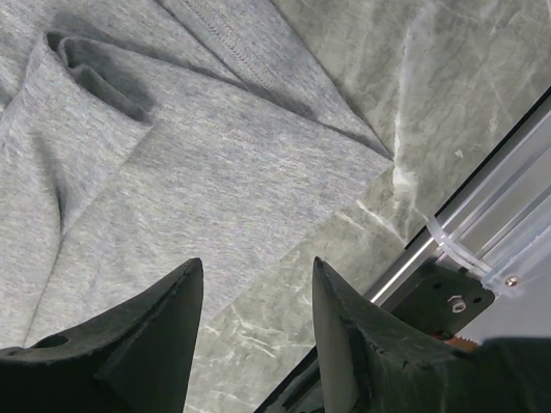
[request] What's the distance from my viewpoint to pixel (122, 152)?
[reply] It's about 18.4 centimeters away.
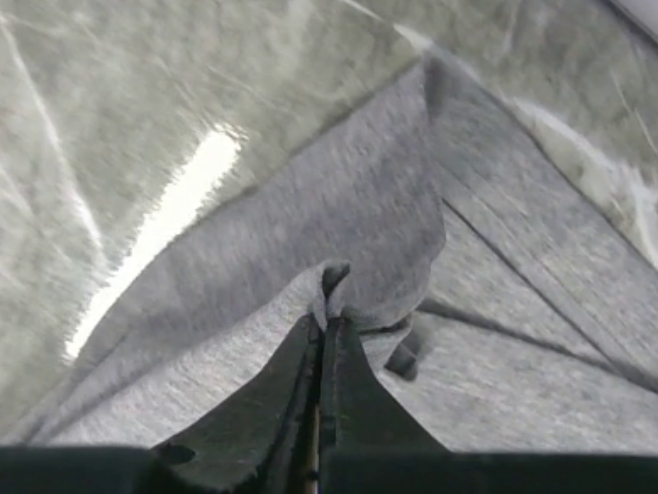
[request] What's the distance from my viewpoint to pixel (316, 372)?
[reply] It's about 11.2 centimeters away.
